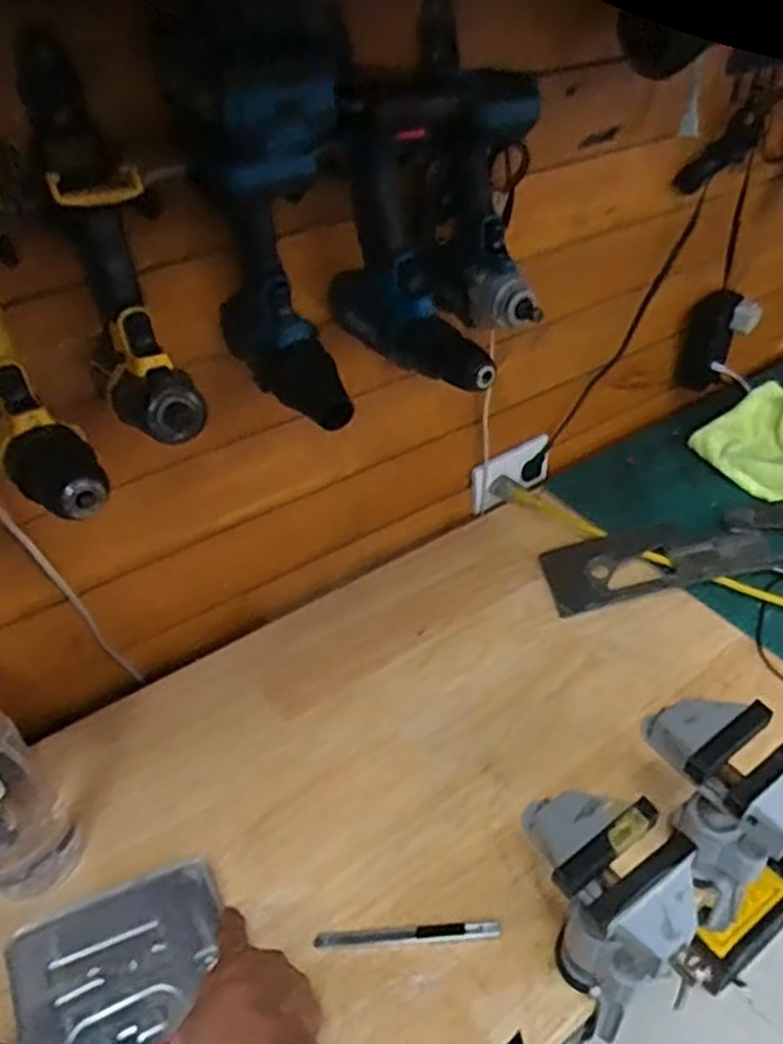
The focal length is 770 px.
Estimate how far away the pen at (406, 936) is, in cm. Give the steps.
Opposite edges: (313, 943), (501, 928)
True size across the line of sight ≈ 13.8 cm
Size in pixels = sqrt((501 - 313)^2 + (943 - 928)^2) = 189 px
Depth = focal length * true size / size in pixels = 770 * 13.8 / 189 = 56.2 cm
